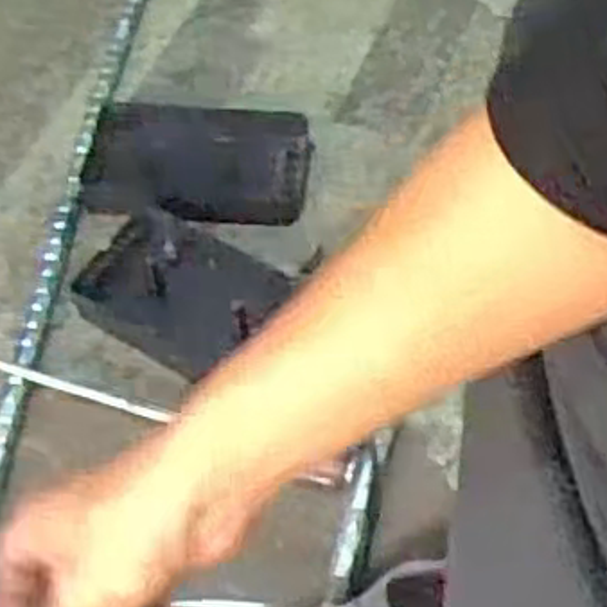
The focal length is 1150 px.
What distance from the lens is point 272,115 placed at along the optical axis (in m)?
0.880

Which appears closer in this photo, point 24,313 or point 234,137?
point 24,313

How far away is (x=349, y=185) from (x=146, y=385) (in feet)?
0.726

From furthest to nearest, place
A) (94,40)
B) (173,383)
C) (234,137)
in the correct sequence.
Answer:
(94,40) > (234,137) > (173,383)

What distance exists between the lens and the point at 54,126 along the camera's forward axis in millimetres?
896

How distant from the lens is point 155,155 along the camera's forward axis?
853 mm

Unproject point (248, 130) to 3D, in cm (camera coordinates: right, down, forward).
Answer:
(-4.2, -13.3, 87.2)

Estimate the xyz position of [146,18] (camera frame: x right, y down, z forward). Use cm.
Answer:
(-13.7, -24.8, 99.1)

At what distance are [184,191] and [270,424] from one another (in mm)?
444

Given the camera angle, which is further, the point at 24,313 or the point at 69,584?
the point at 24,313

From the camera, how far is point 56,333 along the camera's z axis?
0.778 metres

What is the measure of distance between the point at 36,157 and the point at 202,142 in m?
0.127

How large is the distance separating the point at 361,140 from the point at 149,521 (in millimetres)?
497

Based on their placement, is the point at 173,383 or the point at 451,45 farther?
the point at 451,45

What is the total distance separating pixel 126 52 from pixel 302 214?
251 millimetres

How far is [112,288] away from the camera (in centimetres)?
78.0

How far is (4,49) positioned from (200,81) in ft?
0.573

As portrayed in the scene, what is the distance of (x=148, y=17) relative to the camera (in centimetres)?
99.2

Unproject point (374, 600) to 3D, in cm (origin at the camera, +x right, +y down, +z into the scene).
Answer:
(3.9, 16.4, 63.8)

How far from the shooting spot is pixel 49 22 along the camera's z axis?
0.976 meters

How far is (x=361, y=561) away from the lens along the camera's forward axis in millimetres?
666

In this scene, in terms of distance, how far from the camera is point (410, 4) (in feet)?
3.200

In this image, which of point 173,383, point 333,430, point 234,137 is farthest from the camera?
point 234,137
